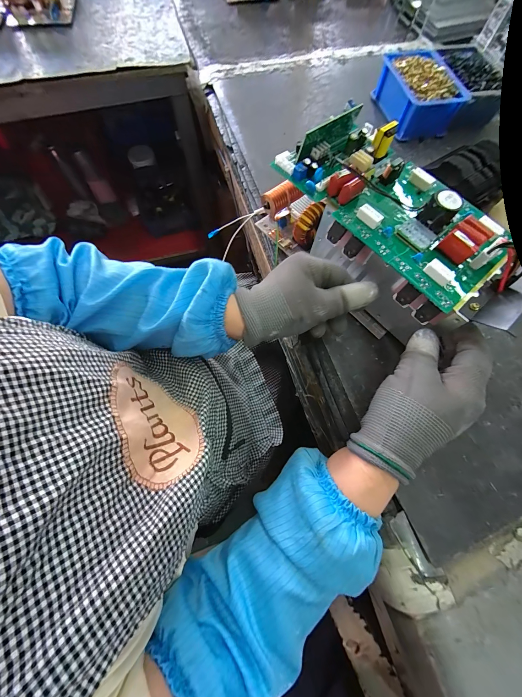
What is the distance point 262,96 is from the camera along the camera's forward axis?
0.505m

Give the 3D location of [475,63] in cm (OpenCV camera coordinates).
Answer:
(40.2, -53.6, 48.3)

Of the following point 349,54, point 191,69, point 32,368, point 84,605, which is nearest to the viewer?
point 84,605

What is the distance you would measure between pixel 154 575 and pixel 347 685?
21.08 inches

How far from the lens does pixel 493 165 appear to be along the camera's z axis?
1.328 ft

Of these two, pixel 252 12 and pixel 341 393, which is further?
pixel 252 12

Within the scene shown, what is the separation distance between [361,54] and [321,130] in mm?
578

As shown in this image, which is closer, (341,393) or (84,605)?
(84,605)

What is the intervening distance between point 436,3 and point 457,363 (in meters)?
0.936

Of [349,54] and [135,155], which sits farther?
[135,155]

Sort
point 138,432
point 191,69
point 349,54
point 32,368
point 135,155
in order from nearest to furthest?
1. point 32,368
2. point 138,432
3. point 191,69
4. point 349,54
5. point 135,155

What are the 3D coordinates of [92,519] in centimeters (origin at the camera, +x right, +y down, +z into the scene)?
(-10.4, 10.5, 15.8)

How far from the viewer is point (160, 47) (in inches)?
21.50

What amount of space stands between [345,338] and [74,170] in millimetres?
1171

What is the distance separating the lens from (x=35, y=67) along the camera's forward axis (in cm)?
49.8

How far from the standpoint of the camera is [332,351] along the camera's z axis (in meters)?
0.306

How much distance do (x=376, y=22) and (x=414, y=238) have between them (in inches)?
35.09

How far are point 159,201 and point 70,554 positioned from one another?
1.171 meters

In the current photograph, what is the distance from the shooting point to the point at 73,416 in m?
0.169

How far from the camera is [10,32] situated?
1.757 ft

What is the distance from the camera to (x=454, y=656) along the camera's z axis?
0.681 feet

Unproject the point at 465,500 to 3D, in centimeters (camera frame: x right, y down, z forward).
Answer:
(20.0, 14.8, 25.1)

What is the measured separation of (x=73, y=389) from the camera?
175 mm
